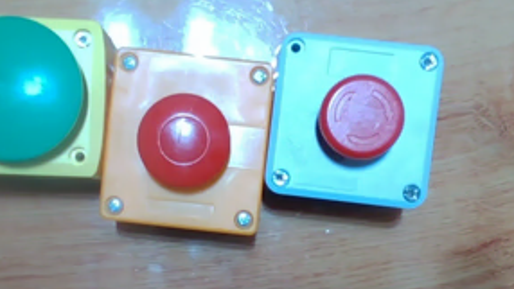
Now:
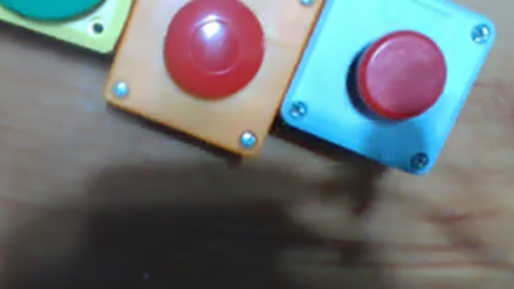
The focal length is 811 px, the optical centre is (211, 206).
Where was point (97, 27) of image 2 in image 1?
[79, 156]
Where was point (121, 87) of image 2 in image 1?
[115, 203]
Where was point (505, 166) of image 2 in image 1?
[512, 182]
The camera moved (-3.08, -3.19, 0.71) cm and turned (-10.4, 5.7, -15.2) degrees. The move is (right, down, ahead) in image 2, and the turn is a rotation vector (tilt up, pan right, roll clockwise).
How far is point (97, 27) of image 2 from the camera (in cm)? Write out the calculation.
Match in image 1: (79, 156)
Lens distortion: small
Corrected for the turn = (79, 156) rotated by (10.4, -5.7, 15.2) degrees = (29, -42)
Parallax in y = -42 − 27 = -69 px
Pixels from centre = -42 − 206 = -248 px
Depth = (focal length × move down − pixels from centre × move ahead) ÷ parallax = (811 × (-3.19) − (-248) × 0.71) ÷ (-69) = (-2587.09 − (-176.08)) ÷ (-69) = -2411.01 ÷ (-69) = 34.9 cm
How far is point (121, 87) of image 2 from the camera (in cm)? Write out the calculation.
Match in image 1: (115, 203)
Lens distortion: small
Corrected for the turn = (115, 203) rotated by (10.4, -5.7, 15.2) degrees = (54, 17)
Parallax in y = 17 − 87 = -70 px
Pixels from centre = 17 − 206 = -189 px
Depth = (focal length × move down − pixels from centre × move ahead) ÷ parallax = (811 × (-3.19) − (-189) × 0.71) ÷ (-70) = (-2587.09 − (-134.19)) ÷ (-70) = -2452.9 ÷ (-70) = 35.0 cm
